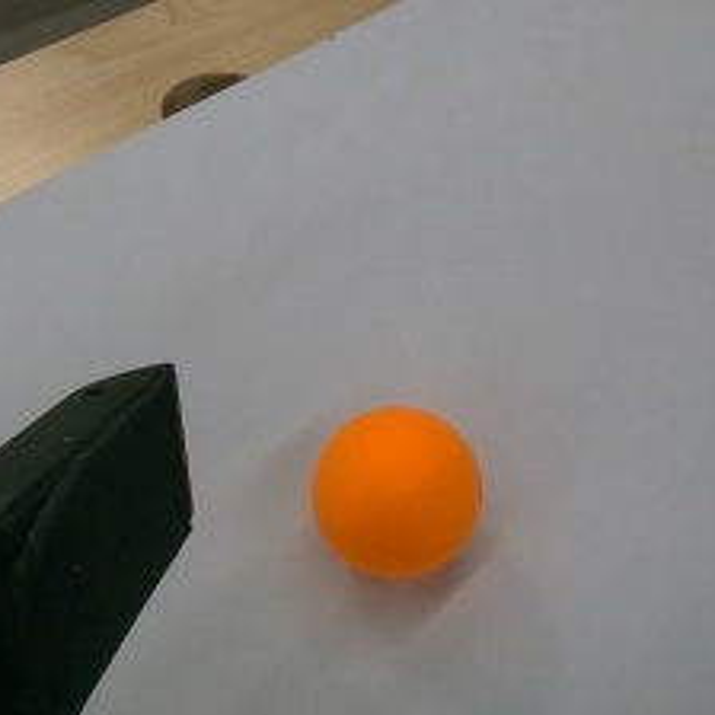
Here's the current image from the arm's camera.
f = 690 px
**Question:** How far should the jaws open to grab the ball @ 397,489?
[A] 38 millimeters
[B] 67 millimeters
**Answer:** A

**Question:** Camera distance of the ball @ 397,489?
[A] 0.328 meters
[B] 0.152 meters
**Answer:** B

